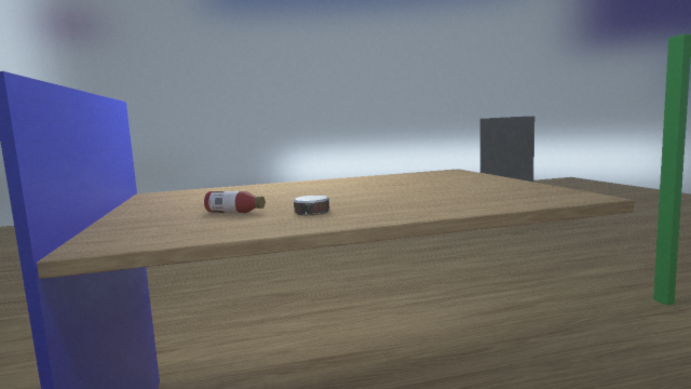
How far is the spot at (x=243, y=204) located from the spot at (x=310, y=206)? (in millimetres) 172 mm
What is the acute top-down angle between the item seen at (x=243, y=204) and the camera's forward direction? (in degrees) 70 deg
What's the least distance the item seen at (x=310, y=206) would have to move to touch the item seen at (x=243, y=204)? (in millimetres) 77 mm
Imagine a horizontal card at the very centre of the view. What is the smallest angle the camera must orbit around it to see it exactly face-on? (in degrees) 81 deg
